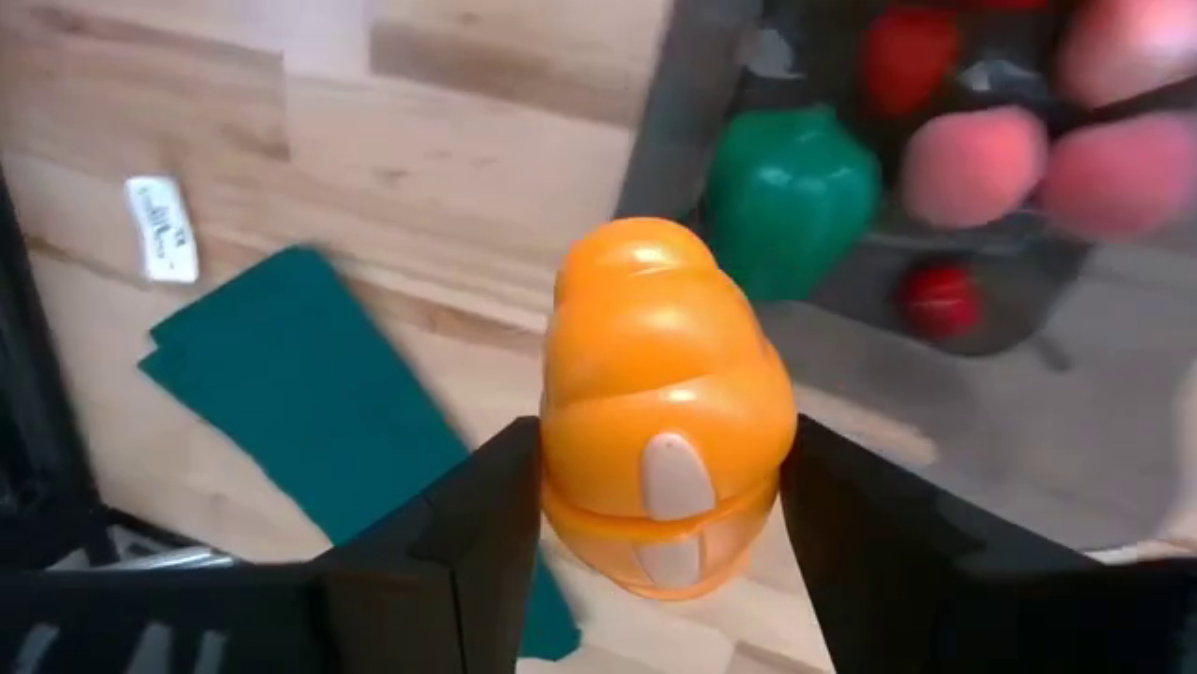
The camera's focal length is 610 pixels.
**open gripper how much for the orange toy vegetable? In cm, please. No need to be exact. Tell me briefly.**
Around 4 cm, I'd say.

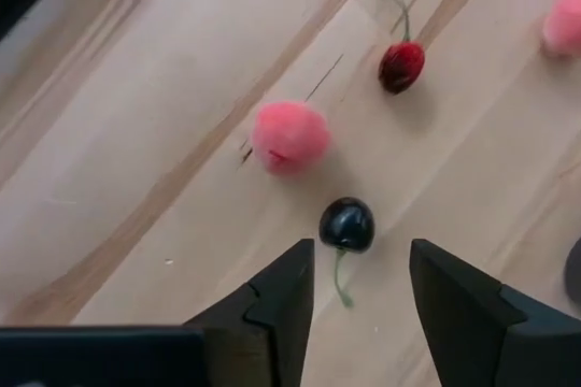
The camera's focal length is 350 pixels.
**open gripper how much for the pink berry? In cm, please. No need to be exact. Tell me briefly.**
Around 3 cm, I'd say.

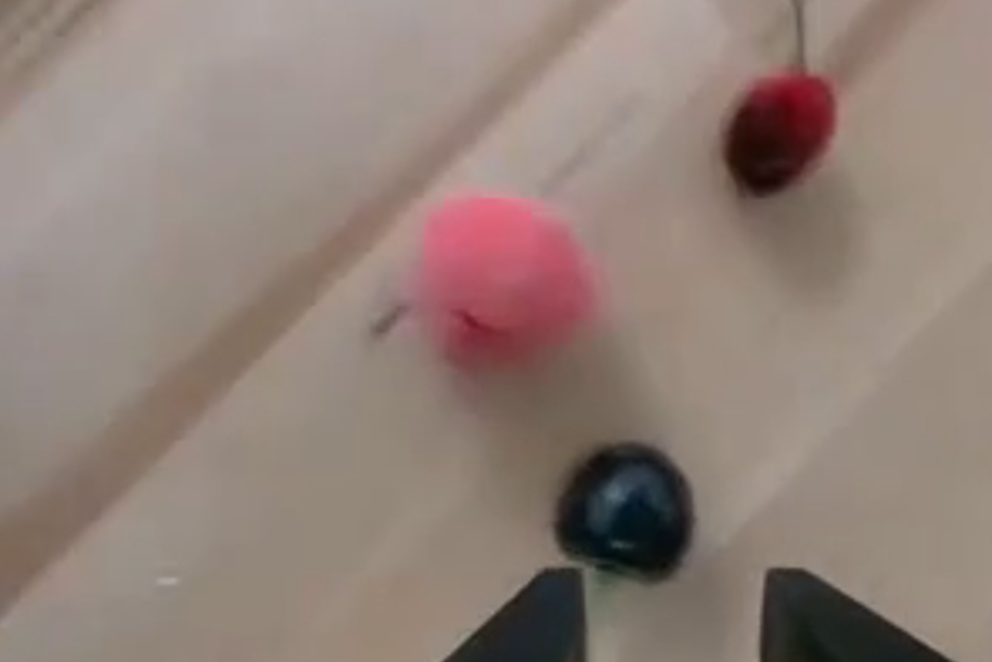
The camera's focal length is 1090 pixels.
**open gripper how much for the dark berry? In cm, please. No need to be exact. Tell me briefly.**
Around 2 cm, I'd say.

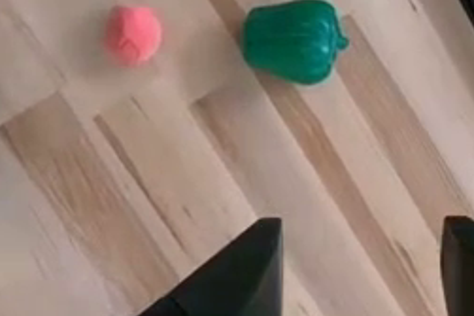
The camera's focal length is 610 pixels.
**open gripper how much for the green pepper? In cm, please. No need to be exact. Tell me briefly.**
Around 6 cm, I'd say.

